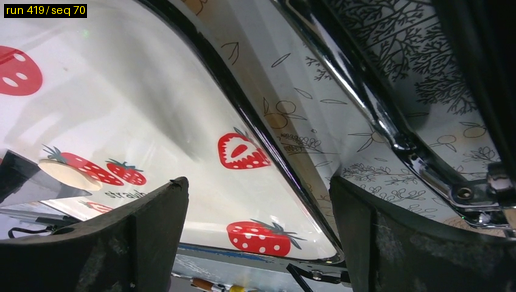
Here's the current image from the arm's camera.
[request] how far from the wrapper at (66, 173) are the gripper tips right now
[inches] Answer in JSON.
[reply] {"value_in": 7.9}
